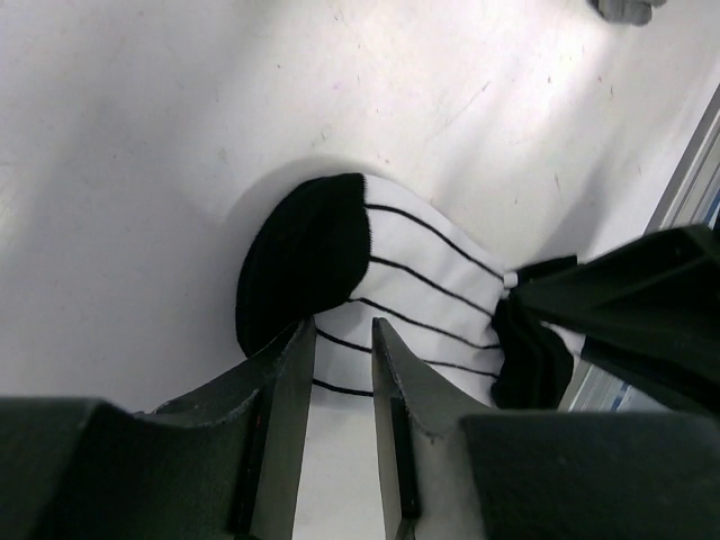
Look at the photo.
Which is the more faraway one, pixel <633, 101> or pixel <450, 39>?
A. pixel <633, 101>
B. pixel <450, 39>
=> A.
Which is the more faraway one, pixel <231, 152> or pixel <645, 287>?
A. pixel <645, 287>
B. pixel <231, 152>
=> A.
Which is the more faraway one, pixel <586, 241> or pixel <18, 100>?
A. pixel <18, 100>
B. pixel <586, 241>
=> B.
i need the depth for pixel <628, 24>
A. 44.1cm
B. 22.1cm
=> B.
how far away is pixel <645, 287> from pixel <450, 39>
A. 12.8cm
B. 20.0cm
=> A.
From pixel <633, 101>, how far is pixel <231, 152>?
A. 42.7cm
B. 23.3cm
=> B.
